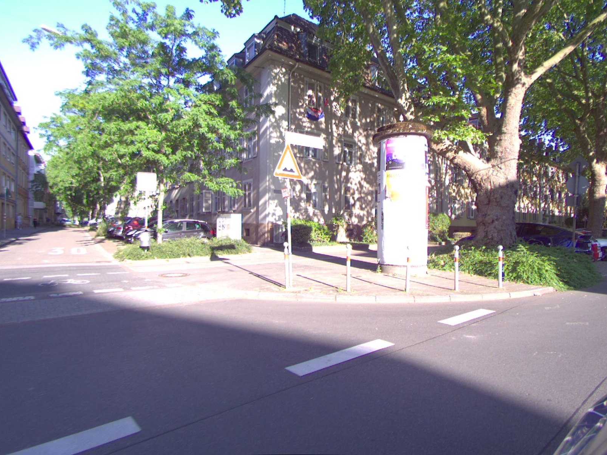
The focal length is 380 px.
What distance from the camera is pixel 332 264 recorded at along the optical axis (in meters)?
12.4

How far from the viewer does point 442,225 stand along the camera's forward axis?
1056 inches

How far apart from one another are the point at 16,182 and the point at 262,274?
4790 centimetres

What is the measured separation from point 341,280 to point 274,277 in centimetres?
165

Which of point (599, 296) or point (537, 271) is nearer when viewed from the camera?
point (599, 296)

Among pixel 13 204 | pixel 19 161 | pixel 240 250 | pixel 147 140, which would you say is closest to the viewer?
pixel 147 140

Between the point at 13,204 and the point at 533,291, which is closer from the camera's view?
the point at 533,291

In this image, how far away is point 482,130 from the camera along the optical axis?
12301 millimetres

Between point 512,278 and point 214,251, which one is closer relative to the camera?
point 512,278

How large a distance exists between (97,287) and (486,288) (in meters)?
8.13

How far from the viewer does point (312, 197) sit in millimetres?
22541

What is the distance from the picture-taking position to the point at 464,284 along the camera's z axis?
8.86 m

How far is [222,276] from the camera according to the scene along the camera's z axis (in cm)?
933

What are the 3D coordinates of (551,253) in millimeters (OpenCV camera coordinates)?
(7248, 723, 11151)

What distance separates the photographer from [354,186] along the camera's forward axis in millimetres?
25018

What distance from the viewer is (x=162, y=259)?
13.4m

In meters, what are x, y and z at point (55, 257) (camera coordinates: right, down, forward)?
(-9.69, 1.13, 14.58)

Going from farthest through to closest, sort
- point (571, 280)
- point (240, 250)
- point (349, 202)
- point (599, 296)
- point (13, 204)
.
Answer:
point (13, 204) > point (349, 202) > point (240, 250) > point (571, 280) > point (599, 296)

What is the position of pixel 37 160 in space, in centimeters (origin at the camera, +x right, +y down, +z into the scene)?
(-4694, -1133, 6568)

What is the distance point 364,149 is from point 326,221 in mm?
6921

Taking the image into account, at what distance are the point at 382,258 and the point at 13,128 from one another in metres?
47.7

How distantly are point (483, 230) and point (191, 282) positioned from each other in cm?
964

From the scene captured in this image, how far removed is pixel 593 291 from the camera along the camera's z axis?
8687mm
